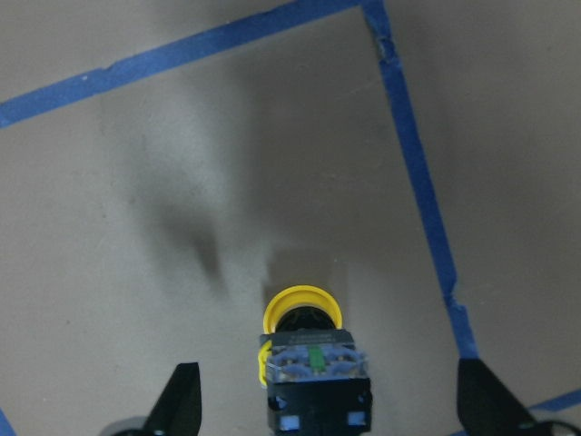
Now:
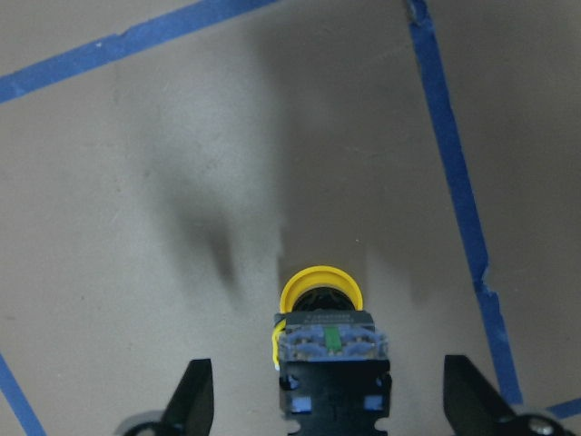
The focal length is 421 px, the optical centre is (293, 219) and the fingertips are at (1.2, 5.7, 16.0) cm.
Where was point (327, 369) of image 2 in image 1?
[313, 389]
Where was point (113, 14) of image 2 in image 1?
[98, 49]
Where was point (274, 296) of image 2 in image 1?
[258, 316]
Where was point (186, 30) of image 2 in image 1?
[170, 65]
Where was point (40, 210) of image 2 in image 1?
[25, 237]
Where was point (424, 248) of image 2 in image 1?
[397, 266]
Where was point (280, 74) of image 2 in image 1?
[259, 106]
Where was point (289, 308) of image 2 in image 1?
[272, 328]
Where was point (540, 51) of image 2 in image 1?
[498, 86]
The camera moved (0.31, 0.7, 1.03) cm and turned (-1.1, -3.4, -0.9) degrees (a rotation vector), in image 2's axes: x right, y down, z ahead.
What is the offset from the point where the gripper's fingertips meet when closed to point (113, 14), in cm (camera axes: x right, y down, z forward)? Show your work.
Match in image 1: (98, 49)
Lens distortion: small
Without the rotation = (98, 49) rotated by (1.1, 3.4, 0.9) degrees = (129, 41)
Disparity in y = 41 − 14 = 27 px
Pixels from centre = 41 − 219 = -178 px
Depth = (focal length × move down − pixels from centre × move ahead) ÷ disparity = (421 × 0.7 − (-178) × 1.03) ÷ 27 = (294.7 − (-183.34)) ÷ 27 = 478.04 ÷ 27 = 17.7 cm
Right of the camera = (x − centre x) × depth ÷ focal length = (113 − 293) × 17.7 ÷ 421 = -7.6 cm
Down from the camera = (y − centre y) × depth ÷ focal length = (14 − 219) × 17.7 ÷ 421 = -8.6 cm
From the fingertips = (right, down, depth) − fingertips = (-7.6, -8.6, 17.7) − (1.2, 5.7, 16.0) = (-8.8, -14.3, 1.7) cm
Between the fingers? no
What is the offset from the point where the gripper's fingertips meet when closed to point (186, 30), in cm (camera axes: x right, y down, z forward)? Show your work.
Match in image 1: (170, 65)
Lens distortion: small
Without the rotation = (170, 65) rotated by (1.1, 3.4, 0.9) degrees = (198, 56)
Disparity in y = 56 − 30 = 26 px
Pixels from centre = 56 − 219 = -163 px
Depth = (focal length × move down − pixels from centre × move ahead) ÷ disparity = (421 × 0.7 − (-163) × 1.03) ÷ 26 = (294.7 − (-167.89)) ÷ 26 = 462.59 ÷ 26 = 17.8 cm
Right of the camera = (x − centre x) × depth ÷ focal length = (186 − 293) × 17.8 ÷ 421 = -4.5 cm
Down from the camera = (y − centre y) × depth ÷ focal length = (30 − 219) × 17.8 ÷ 421 = -8.0 cm
From the fingertips = (right, down, depth) − fingertips = (-4.5, -8.0, 17.8) − (1.2, 5.7, 16.0) = (-5.7, -13.7, 1.8) cm
Between the fingers? no
